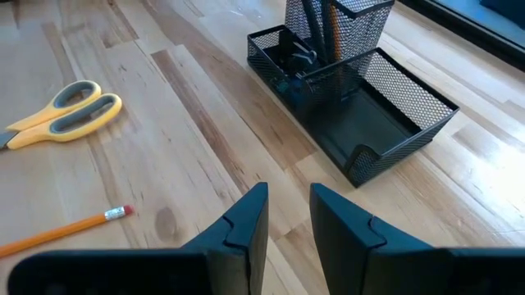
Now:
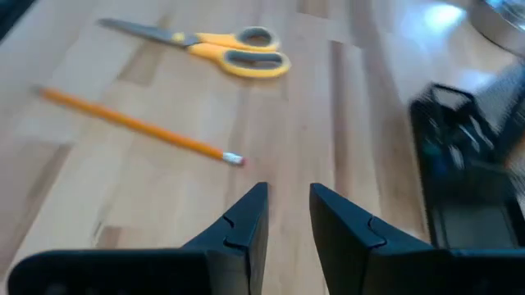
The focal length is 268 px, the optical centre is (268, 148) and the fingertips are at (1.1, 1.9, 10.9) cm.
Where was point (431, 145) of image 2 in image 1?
[281, 82]
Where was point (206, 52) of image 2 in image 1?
[30, 137]
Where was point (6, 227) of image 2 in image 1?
out of view
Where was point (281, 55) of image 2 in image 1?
[108, 94]
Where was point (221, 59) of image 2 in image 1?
[51, 134]
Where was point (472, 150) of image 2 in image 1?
[309, 65]
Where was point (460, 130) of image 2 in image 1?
[293, 57]
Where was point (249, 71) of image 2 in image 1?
[88, 126]
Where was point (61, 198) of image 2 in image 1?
out of view
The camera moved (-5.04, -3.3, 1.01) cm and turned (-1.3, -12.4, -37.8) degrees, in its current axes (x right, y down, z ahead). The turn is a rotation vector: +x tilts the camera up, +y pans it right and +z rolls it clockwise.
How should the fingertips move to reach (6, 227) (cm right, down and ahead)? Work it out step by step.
Match in image 1: out of view, so can't triangulate
Depth ≈ 17.2 cm
Right of the camera ≈ -17.0 cm
Down from the camera ≈ 5.1 cm
Offset = (right, down, depth) - fingertips = (-17.0, 5.1, 17.2) - (1.1, 1.9, 10.9) = (-18.1, 3.2, 6.3) cm
Between the fingers? no
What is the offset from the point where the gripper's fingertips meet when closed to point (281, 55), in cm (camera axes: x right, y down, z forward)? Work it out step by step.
Match in image 1: (108, 94)
Lens distortion: small
Corrected for the turn = (108, 94) rotated by (1.3, 12.4, 37.8) degrees = (236, 29)
Disparity in x = 236 - 281 = -45 px
Pixels from centre = 236 - 268 = -32 px
Depth = (focal length * move right - pixels from centre * move ahead) / disparity = (268 * (-5.04) - (-32) * 1.01) / (-45) = (-1350.72 - (-32.32)) / (-45) = -1318.4 / (-45) = 29.3 cm
Right of the camera ≈ 1.5 cm
Down from the camera ≈ -10.3 cm
Offset = (right, down, depth) - fingertips = (1.5, -10.3, 29.3) - (1.1, 1.9, 10.9) = (0.4, -12.2, 18.4) cm
Between the fingers? no
